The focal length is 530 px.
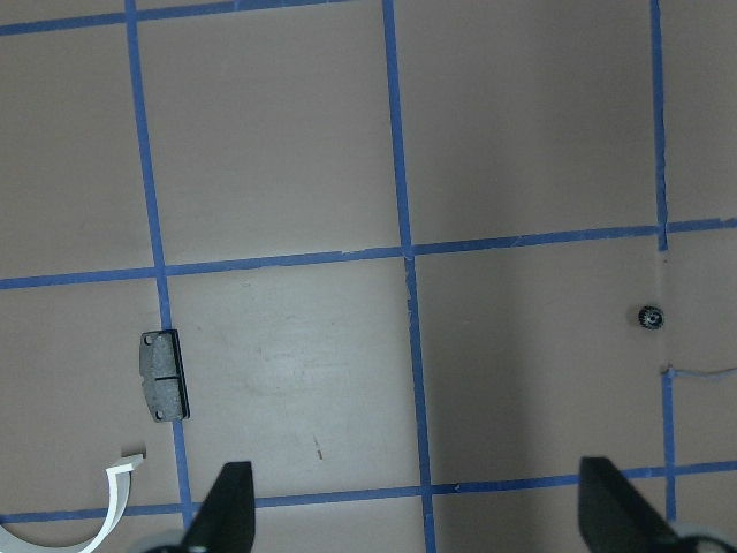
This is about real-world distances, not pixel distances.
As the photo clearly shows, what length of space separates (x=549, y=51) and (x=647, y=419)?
366mm

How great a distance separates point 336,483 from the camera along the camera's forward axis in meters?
0.53

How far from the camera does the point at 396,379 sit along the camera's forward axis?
523mm

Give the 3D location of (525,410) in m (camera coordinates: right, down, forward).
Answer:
(0.151, 0.130, 0.524)

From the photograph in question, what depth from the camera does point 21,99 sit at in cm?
50.3

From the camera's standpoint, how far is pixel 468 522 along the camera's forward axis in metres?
0.54

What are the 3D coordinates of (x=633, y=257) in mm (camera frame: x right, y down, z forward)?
(251, -20, 510)

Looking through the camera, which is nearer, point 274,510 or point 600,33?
point 600,33

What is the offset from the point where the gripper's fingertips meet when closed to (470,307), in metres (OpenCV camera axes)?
(0.083, -0.030, 0.356)

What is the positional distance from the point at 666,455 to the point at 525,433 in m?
0.14

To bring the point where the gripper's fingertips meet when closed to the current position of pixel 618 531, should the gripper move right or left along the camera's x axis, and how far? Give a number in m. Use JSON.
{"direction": "right", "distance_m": 0.044}

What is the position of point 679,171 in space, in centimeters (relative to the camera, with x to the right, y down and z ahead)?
(29.0, -10.1, 50.2)

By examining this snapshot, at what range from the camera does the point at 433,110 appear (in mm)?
500

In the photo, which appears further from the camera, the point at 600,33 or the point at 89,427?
the point at 89,427

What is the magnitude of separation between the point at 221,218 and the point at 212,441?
8.71 inches

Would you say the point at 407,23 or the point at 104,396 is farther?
the point at 104,396

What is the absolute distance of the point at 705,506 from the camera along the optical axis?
0.53 m

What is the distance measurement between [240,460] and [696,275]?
0.48 metres

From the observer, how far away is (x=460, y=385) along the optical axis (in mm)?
523

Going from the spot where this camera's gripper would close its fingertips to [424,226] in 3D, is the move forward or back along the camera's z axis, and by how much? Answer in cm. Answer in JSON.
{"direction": "forward", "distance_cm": 34.9}

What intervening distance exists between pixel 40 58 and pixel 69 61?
2.8 centimetres

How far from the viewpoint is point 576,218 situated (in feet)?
1.67

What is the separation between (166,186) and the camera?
0.51 m

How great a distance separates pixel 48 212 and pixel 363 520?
16.95 inches

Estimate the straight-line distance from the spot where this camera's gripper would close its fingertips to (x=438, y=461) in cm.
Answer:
39.3
